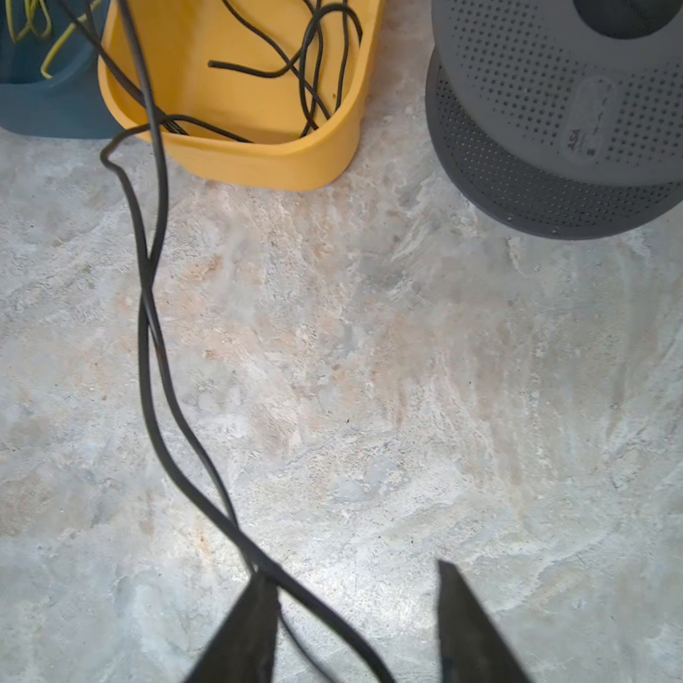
Question: Cutting the print down the middle and keeping only the left piece, would you still have most of the yellow bin located at column 191, row 32?
a: no
b: yes
Answer: b

Question: Pushing the yellow bin located at column 191, row 32 rightward: does that bring it nearer the image centre?
a: no
b: yes
Answer: b

Question: If you stood in front of the camera facing into its lens, which hand would be on the side of the grey spool located at column 544, row 205: left or right?
a: right
b: left
Answer: b

